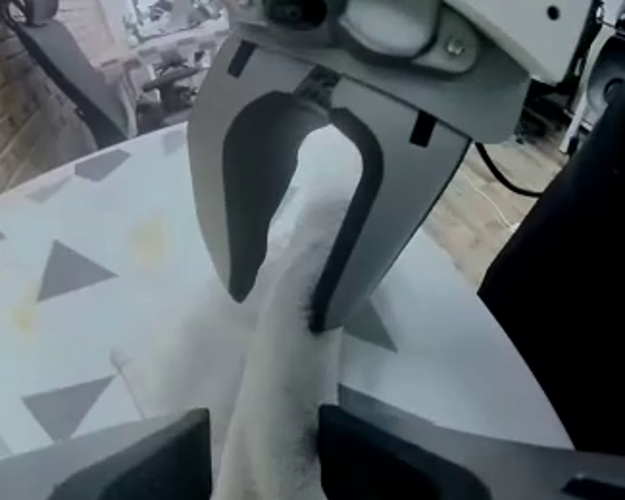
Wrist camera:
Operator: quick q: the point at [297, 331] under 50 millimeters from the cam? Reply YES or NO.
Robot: NO
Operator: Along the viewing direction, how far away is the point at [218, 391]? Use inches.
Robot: It's about 5.7 inches away.
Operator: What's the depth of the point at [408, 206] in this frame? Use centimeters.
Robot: I'd estimate 10.0 centimeters.
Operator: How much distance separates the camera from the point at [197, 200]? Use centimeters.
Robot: I'd estimate 11.9 centimeters.
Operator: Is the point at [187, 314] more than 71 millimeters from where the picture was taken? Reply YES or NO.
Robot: YES
